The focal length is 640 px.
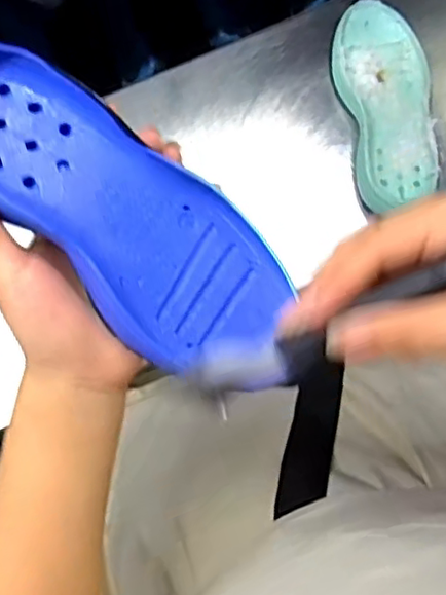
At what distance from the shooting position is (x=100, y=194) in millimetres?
310

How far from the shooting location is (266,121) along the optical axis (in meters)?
0.581

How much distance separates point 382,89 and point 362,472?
33.4 centimetres

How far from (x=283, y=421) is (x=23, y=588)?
0.661 feet

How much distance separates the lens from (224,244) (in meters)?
0.336

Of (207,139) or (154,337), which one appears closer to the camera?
(154,337)

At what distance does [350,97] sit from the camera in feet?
1.826

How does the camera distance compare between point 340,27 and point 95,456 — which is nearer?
point 95,456

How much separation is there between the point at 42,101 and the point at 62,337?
113 mm

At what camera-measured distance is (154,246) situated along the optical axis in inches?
12.66

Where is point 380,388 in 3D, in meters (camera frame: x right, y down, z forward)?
(0.118, 0.068, 0.482)

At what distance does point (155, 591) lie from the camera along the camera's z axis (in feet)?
1.495

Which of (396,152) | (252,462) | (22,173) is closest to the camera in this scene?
(22,173)

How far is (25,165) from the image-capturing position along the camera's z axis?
297mm

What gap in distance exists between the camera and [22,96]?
0.301 metres

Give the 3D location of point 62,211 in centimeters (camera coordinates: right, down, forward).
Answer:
(-7.4, -4.0, 29.9)

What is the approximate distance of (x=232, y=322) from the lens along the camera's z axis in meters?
0.330

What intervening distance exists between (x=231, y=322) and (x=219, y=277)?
0.078ft

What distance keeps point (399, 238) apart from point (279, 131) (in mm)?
356

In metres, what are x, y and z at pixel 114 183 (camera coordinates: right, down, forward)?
(-0.053, -0.056, 0.314)

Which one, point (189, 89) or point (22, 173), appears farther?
point (189, 89)

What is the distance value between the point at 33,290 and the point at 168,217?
77 millimetres

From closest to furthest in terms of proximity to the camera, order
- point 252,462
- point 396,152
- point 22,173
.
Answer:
point 22,173 → point 252,462 → point 396,152
